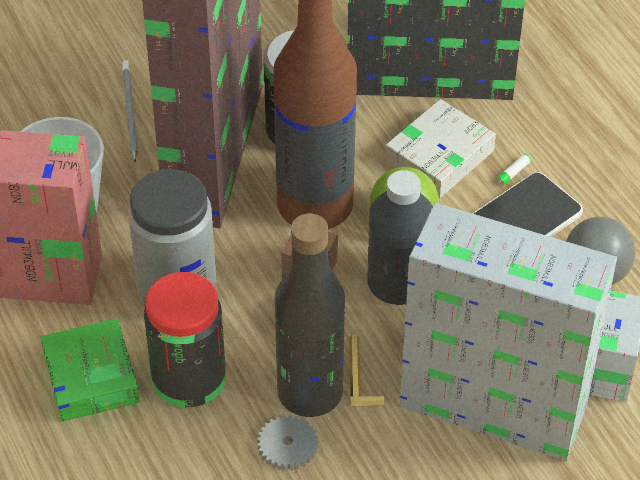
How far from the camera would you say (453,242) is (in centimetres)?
148.5

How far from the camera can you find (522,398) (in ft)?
5.126

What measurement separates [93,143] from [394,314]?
335 millimetres

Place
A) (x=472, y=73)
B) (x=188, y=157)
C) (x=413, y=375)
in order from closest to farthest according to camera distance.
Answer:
(x=413, y=375) < (x=188, y=157) < (x=472, y=73)

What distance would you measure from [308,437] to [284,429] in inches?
0.91

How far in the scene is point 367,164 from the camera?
1.831 meters

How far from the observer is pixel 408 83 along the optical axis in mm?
1874

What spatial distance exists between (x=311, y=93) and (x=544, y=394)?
340 mm

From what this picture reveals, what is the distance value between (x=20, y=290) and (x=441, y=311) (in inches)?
16.91

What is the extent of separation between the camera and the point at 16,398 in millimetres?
1650

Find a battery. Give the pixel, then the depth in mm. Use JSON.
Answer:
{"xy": [513, 169], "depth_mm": 1813}

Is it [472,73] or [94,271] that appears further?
[472,73]

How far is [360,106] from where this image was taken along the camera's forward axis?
188.1 centimetres

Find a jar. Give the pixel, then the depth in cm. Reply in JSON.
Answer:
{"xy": [170, 228], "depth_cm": 160.4}

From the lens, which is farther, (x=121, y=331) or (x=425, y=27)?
(x=425, y=27)

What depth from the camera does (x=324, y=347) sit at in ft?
5.117

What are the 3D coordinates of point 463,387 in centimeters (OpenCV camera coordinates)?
(12.5, 12.8, 158.4)

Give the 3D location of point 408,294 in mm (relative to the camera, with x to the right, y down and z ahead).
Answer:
(74, 45, 1514)

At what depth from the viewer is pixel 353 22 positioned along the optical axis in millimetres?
1811
